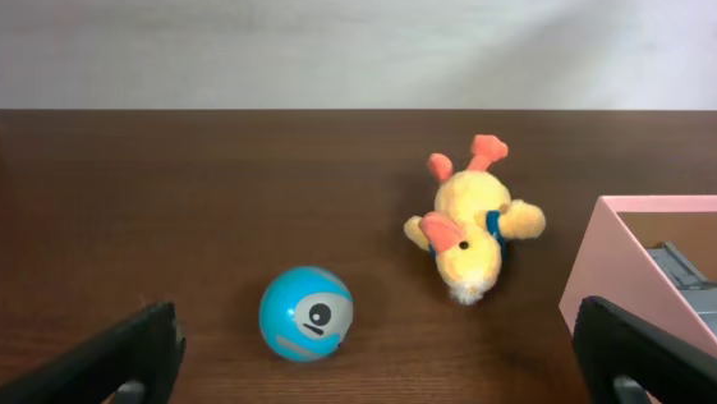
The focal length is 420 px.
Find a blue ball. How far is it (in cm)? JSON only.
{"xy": [306, 310], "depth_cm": 24.0}
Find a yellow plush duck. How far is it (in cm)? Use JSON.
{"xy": [476, 219], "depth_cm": 32.7}
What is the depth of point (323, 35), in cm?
56.3
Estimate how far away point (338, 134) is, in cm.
55.0
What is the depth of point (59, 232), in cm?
37.2
